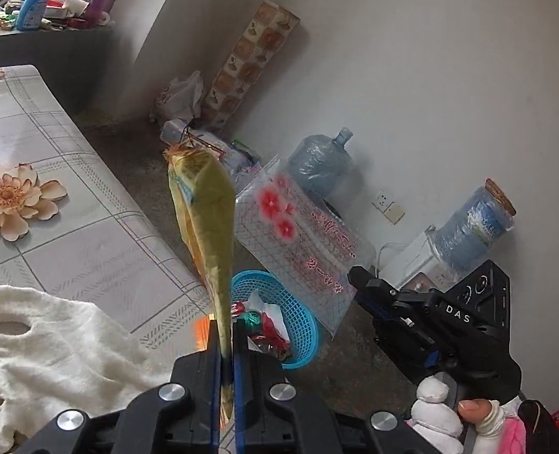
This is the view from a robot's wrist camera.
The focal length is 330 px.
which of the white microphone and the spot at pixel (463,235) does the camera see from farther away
not in this picture
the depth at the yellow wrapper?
8.6 cm
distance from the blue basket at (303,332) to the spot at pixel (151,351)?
61.5 cm
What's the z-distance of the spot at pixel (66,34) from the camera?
76.4 cm
